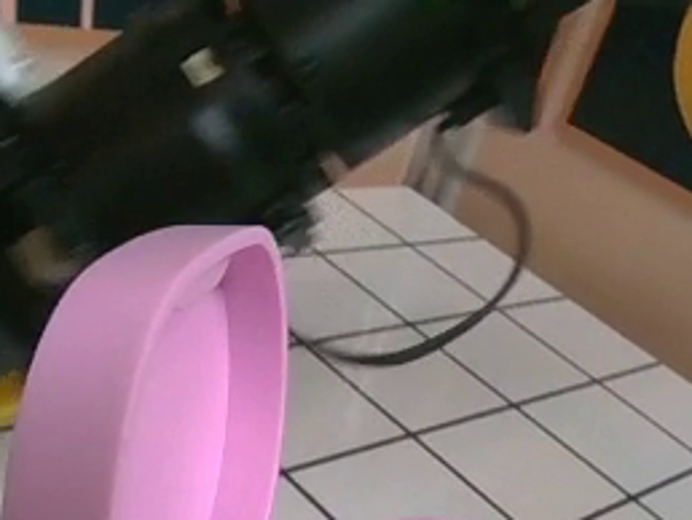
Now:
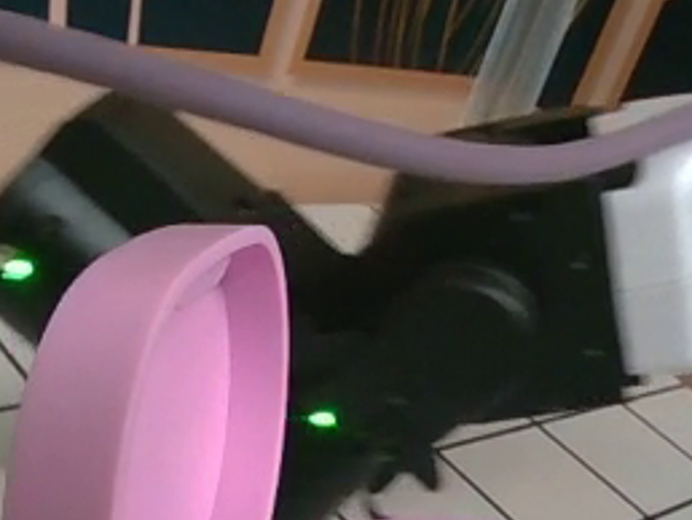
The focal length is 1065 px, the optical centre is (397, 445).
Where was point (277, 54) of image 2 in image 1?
hidden
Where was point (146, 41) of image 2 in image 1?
[100, 24]
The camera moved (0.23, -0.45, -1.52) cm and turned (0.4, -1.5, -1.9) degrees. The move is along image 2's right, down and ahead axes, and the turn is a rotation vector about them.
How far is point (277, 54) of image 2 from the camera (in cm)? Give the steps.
Same point in image 1: hidden, so can't triangulate
Depth ≈ 78.4 cm
